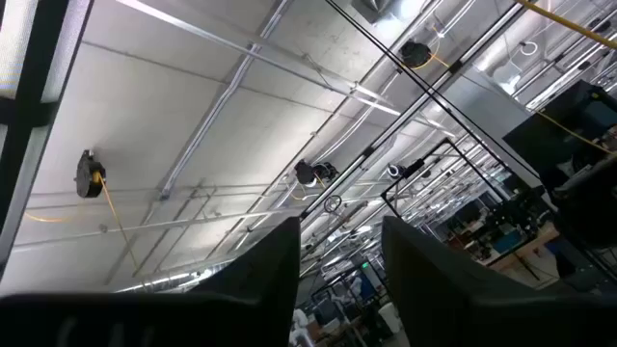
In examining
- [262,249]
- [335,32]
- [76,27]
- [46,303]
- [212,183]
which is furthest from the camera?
[212,183]

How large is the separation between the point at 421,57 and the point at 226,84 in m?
1.517

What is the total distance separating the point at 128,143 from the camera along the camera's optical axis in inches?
69.92

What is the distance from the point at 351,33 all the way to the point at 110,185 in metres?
1.813

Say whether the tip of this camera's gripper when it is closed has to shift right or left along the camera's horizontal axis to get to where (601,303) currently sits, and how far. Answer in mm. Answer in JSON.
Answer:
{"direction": "right", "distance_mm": 22}

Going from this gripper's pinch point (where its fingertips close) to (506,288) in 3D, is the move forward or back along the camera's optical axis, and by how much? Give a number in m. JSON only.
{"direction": "back", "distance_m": 0.051}

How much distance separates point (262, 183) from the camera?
280.9 centimetres

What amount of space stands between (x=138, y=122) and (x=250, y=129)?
2.376ft

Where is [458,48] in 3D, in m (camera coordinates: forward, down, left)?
(2.627, -1.071, -1.255)

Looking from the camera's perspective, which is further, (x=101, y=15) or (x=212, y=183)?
(x=212, y=183)

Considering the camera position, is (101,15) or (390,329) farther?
(390,329)

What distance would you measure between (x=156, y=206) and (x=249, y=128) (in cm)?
90.2

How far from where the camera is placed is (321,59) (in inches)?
80.69

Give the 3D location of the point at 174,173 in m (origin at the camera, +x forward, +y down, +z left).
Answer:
(2.128, -0.013, 0.926)

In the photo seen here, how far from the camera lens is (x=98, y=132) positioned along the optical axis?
1.627 m

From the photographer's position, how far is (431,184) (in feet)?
11.767

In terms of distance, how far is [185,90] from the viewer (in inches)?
67.44

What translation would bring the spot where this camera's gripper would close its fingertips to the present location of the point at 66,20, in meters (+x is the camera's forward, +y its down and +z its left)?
(0.230, -0.188, 0.279)

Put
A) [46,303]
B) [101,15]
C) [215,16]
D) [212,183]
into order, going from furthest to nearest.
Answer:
[212,183] → [215,16] → [101,15] → [46,303]

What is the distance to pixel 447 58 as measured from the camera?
103.86 inches

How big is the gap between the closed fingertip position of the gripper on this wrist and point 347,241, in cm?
383.6

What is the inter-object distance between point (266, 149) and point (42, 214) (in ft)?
4.820

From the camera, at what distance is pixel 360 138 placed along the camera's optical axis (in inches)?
112.36

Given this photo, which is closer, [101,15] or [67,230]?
[101,15]

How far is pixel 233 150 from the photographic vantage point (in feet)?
7.531

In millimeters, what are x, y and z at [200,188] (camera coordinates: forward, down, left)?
(2417, 105, 856)

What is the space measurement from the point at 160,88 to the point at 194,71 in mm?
194
